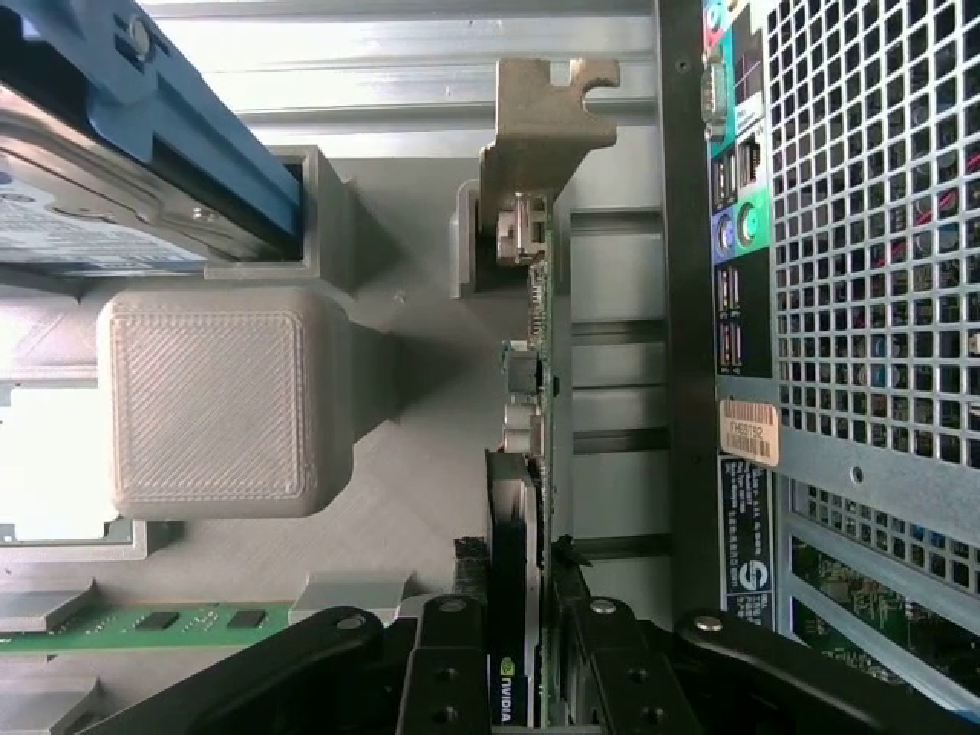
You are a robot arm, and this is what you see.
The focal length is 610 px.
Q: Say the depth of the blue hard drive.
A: 9 cm
